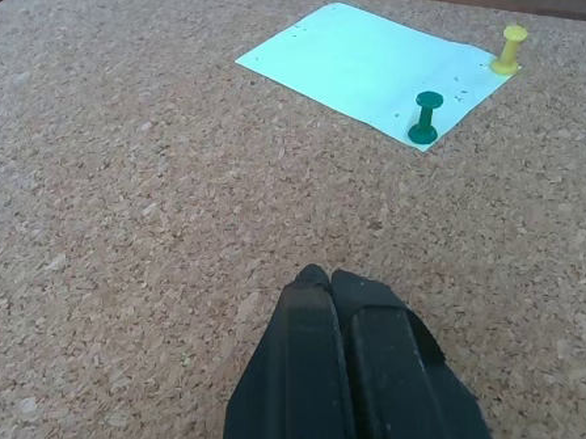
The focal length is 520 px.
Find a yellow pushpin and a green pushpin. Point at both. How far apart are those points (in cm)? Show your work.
Yellow pushpin: at (507, 49), depth ≈ 14.5 cm
Green pushpin: at (428, 118), depth ≈ 13.1 cm
Gap in the image plane ≈ 3.6 cm
Depth gap = 14.5 − 13.1 = 1.4 cm
Distance = √(gap in the image plane² + depth gap²) = √(3.6² + 1.4²) = 3.9 cm
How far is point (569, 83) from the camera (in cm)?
14.3
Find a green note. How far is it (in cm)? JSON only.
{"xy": [372, 54], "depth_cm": 16.3}
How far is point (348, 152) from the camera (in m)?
0.134
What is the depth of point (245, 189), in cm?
12.9
